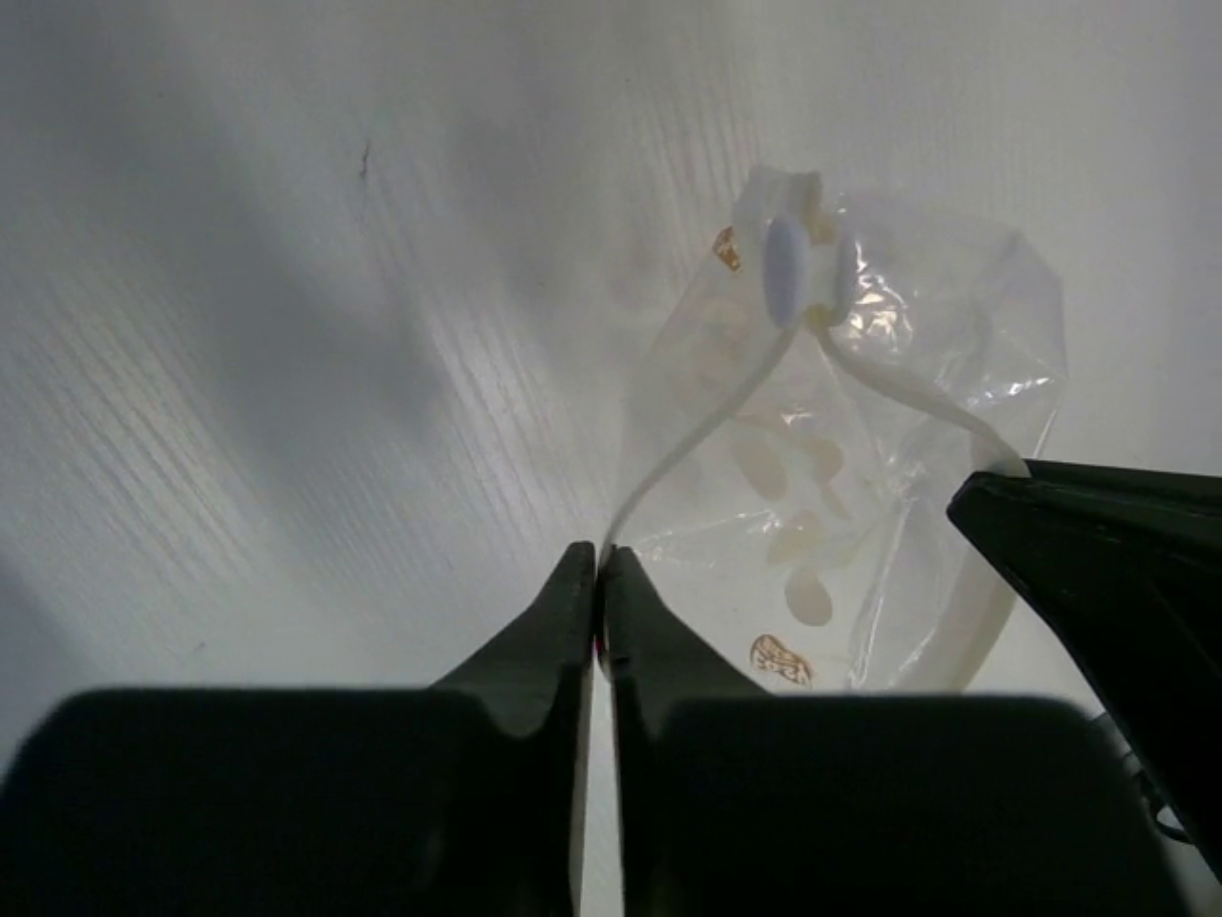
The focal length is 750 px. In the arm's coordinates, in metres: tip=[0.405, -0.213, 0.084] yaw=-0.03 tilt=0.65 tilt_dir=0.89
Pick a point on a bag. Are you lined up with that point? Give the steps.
Bag: at (860, 352)
Spot straight below the gripper: (501, 453)
Offset right in the picture ≈ 0.113 m
Offset up in the picture ≈ 0.022 m
Picture right, in the arm's axes = (cos(yaw), sin(yaw)) = (cos(-0.03), sin(-0.03)) = (1.000, -0.030)
Picture up, in the arm's axes = (-sin(yaw), cos(yaw)) = (0.030, 1.000)
Move = offset right · picture right + offset up · picture up = 0.113 · (1.000, -0.030) + 0.022 · (0.030, 1.000) = (0.114, 0.019) m
Goal = tip + move = (0.405, -0.213) + (0.114, 0.019) = (0.519, -0.194) m
Distance to move = √(0.114² + 0.019²) = 0.116 m
Lined up (within 0.02 m)? 0.116 ≥ 0.02, so no
